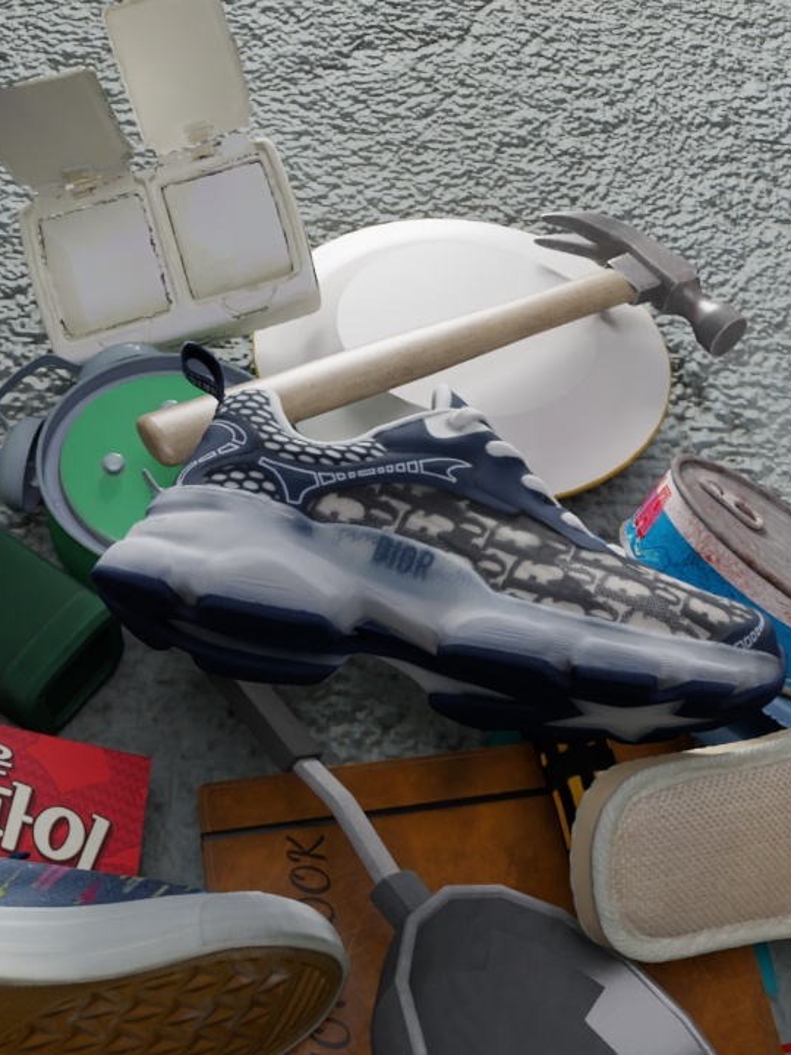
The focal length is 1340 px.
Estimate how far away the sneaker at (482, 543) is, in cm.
53.7
